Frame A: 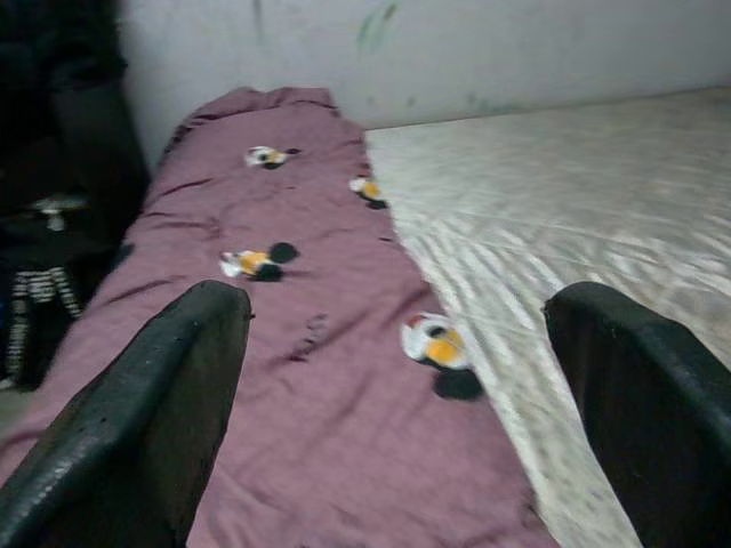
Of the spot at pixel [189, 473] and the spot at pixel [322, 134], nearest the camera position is the spot at pixel [189, 473].
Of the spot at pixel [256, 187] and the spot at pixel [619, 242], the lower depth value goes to the spot at pixel [619, 242].
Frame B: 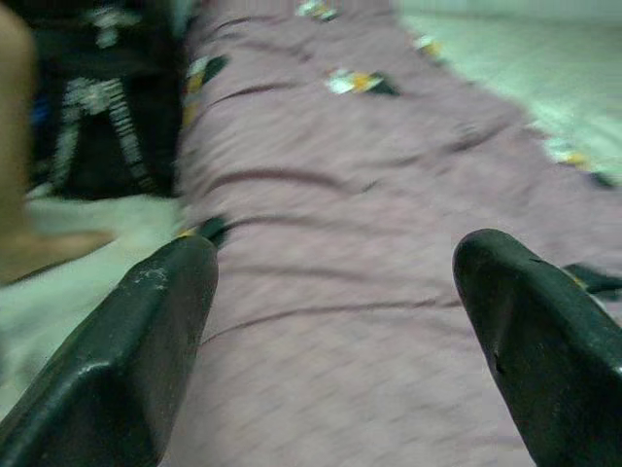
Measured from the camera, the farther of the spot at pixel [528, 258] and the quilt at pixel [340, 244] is the quilt at pixel [340, 244].
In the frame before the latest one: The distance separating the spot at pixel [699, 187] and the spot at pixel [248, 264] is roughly 81.2 cm.
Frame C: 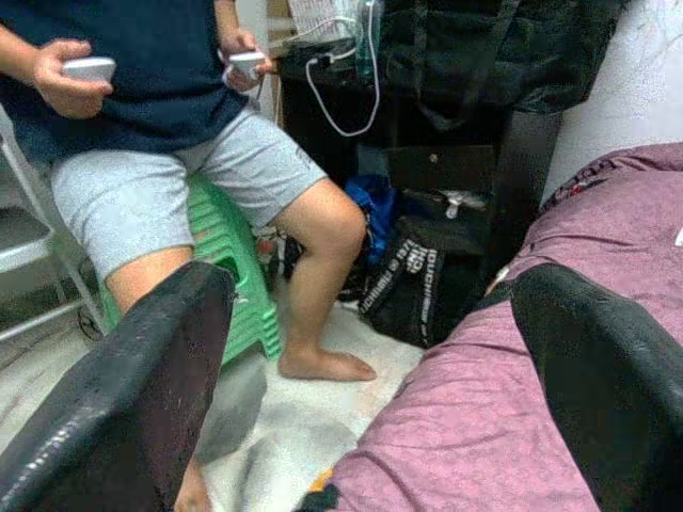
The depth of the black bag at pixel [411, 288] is 106.9 cm.
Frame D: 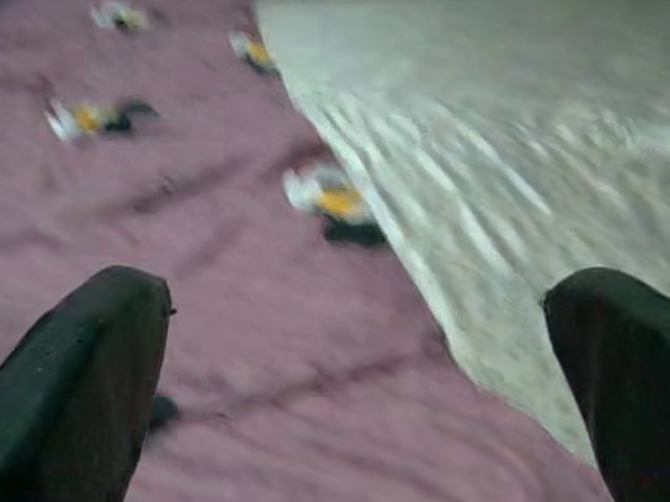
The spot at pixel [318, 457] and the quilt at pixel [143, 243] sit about 24.1 cm from each other.
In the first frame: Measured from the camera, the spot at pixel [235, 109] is 118.9 cm away.
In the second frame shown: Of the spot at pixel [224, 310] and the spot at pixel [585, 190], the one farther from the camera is the spot at pixel [585, 190].
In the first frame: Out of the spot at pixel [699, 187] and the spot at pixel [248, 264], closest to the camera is the spot at pixel [248, 264].
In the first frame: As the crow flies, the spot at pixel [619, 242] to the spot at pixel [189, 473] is 75.5 cm.
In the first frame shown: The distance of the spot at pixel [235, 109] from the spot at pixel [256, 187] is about 38.7 cm.
